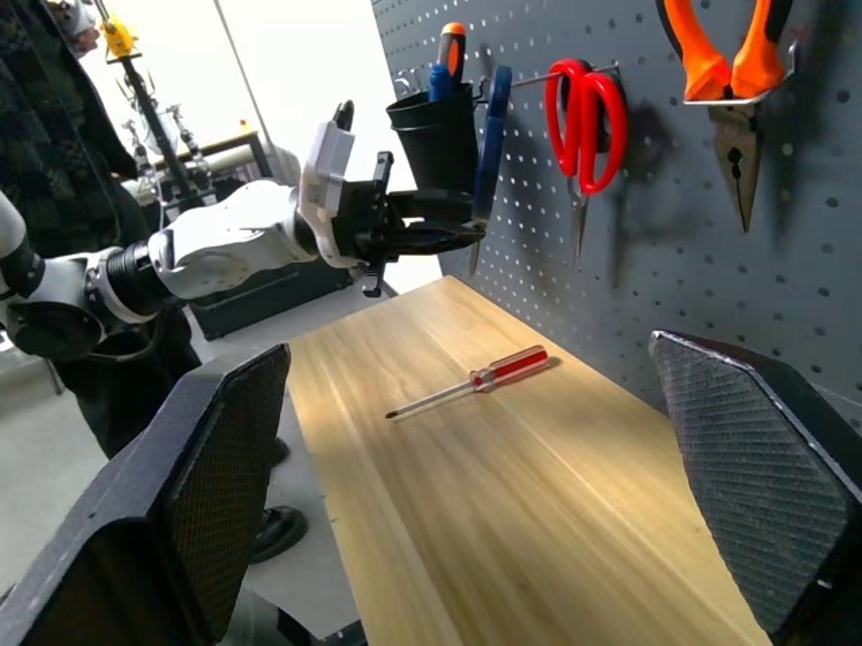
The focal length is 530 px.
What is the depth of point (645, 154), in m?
0.363
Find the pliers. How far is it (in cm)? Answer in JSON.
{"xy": [734, 90], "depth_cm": 24.8}
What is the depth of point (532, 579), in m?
0.347
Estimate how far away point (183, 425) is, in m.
0.067
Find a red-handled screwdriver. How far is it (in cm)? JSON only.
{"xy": [528, 362], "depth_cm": 56.6}
